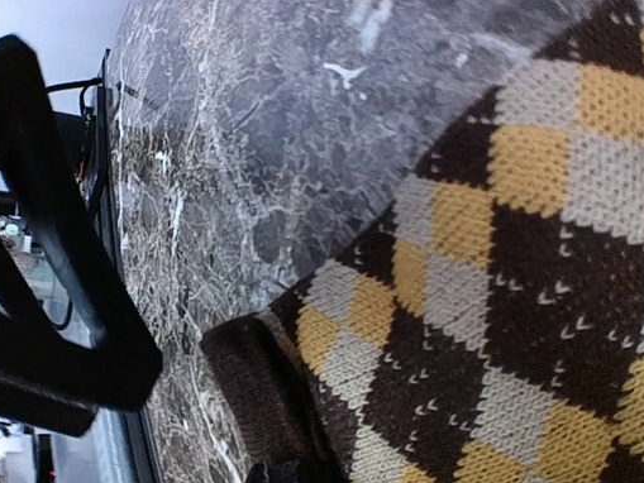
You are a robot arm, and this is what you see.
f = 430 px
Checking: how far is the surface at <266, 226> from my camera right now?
~5.0 in.
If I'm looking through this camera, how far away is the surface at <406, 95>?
~3.6 in.
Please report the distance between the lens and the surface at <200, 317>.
~6.1 in.
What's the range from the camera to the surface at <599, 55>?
~2.0 in.
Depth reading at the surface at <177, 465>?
~6.2 in.
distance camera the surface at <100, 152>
~13.8 in.
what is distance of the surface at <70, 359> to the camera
~2.7 in.
